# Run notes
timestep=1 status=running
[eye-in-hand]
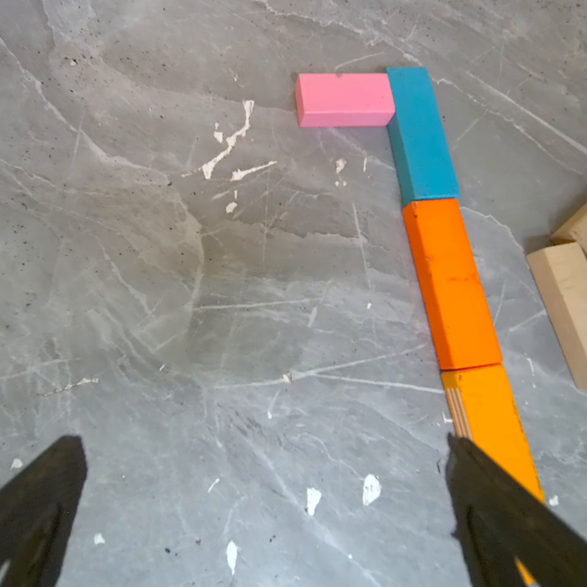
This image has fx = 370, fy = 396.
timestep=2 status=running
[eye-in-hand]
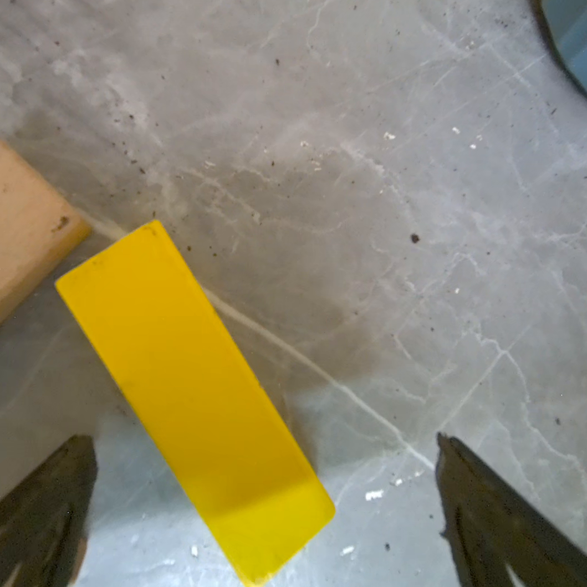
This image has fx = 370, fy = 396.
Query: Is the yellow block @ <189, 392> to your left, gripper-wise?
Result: yep
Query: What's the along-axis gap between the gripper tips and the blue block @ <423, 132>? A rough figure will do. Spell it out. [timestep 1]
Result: eighteen centimetres
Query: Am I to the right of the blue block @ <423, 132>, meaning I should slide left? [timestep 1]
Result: nope
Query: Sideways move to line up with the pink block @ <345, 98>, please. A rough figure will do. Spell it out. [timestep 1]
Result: right six centimetres
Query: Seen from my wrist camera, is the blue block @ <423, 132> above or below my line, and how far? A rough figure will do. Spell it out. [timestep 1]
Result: up four centimetres
